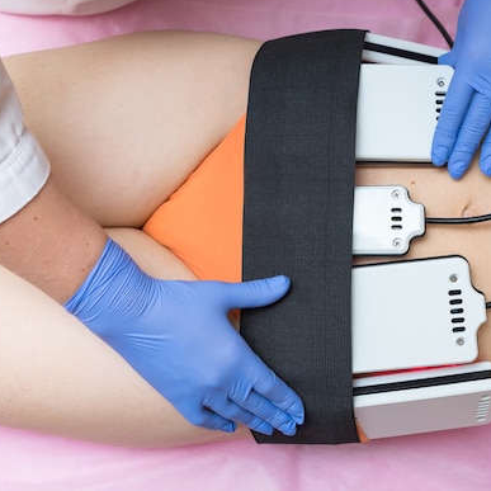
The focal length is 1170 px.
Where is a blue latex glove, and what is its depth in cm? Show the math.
Position in the image: (189, 341)
Edges: (90, 273), (301, 420)
Span in the image = √((301 − 90)² + (420 − 273)²) = 257 px
Physical span ≈ 20.8 cm
Depth = focal length × physical span ÷ span in the image = 1170 × 20.8 ÷ 257 = 94.7 cm
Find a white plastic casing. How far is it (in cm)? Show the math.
Position in the image: (415, 315)
Edges: (353, 327), (484, 300)
Span in the image = √((484 − 353)² + (327 − 300)²) = 134 px
Physical span ≈ 10.8 cm
Depth = focal length × physical span ÷ span in the image = 1170 × 10.8 ÷ 134 = 94.3 cm
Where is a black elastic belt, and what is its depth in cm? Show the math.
Position in the image: (306, 221)
Edges: (302, 34), (310, 442)
Span in the image = √((310 − 302)² + (442 − 34)²) = 408 px
Physical span ≈ 33.5 cm
Depth = focal length × physical span ÷ span in the image = 1170 × 33.5 ÷ 408 = 96.1 cm
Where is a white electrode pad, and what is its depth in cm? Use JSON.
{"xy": [429, 400], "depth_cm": 93.8}
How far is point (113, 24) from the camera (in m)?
1.276
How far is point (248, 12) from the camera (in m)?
1.290
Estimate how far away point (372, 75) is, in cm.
98.8
